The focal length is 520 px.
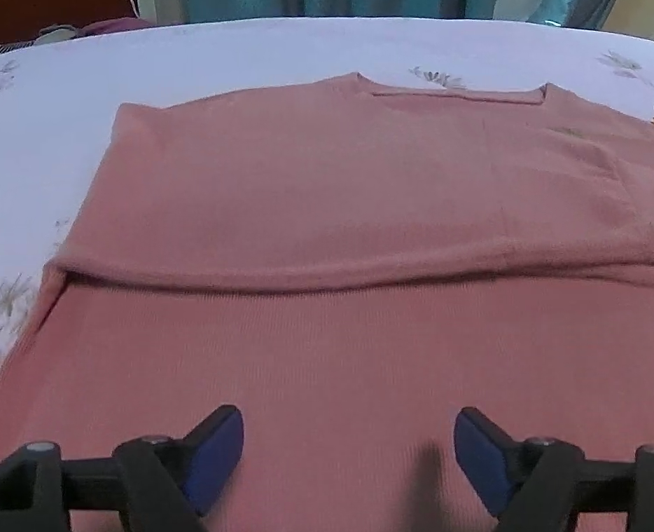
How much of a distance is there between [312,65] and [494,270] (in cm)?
29.4

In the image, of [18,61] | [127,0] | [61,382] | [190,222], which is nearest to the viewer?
[61,382]

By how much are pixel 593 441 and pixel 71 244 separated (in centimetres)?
27.7

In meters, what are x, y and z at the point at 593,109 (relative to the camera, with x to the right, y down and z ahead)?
(0.231, -0.140, 0.401)

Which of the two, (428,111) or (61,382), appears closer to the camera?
(61,382)

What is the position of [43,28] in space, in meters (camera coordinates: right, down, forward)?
(-0.868, -0.732, 1.305)

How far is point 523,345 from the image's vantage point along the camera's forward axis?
223mm

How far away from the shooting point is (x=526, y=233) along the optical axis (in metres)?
0.263

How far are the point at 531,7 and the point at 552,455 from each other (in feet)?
4.988

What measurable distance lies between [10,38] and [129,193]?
1.501 meters

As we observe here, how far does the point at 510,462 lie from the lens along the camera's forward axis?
0.102 meters

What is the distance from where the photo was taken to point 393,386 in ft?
0.679

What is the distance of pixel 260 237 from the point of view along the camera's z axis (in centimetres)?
27.4

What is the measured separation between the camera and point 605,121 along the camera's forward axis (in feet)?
1.272

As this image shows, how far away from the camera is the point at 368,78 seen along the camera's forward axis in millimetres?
441

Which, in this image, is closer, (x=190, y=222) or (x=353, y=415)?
(x=353, y=415)

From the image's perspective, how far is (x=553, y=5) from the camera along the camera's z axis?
121.8 cm

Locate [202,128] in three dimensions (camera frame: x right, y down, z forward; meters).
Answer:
(-0.092, -0.101, 0.367)

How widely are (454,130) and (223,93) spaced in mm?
187

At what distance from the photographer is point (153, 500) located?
3.00 inches

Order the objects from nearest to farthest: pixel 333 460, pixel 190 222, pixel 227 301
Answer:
pixel 333 460, pixel 227 301, pixel 190 222

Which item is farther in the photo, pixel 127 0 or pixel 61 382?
pixel 127 0

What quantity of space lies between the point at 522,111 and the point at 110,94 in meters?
0.362
